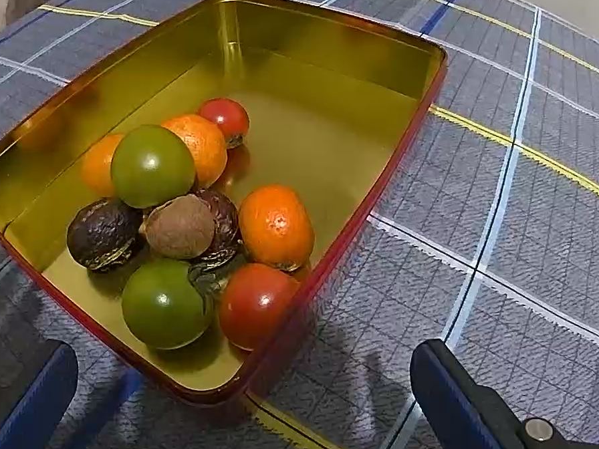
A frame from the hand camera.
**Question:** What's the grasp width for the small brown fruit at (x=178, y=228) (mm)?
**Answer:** approx. 27 mm

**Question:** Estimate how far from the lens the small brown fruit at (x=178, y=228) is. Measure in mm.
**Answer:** approx. 156 mm

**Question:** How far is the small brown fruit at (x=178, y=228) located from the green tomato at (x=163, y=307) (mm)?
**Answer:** approx. 30 mm

